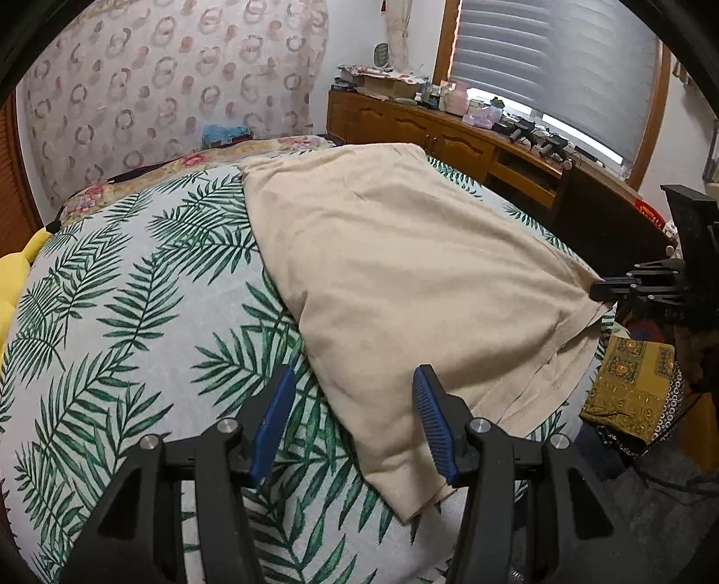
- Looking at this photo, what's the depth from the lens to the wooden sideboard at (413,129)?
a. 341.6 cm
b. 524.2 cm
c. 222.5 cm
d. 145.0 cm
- d.
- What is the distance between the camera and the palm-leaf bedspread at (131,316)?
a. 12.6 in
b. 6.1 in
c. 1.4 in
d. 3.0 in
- b.
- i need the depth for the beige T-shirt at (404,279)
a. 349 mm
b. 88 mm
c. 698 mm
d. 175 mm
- d.
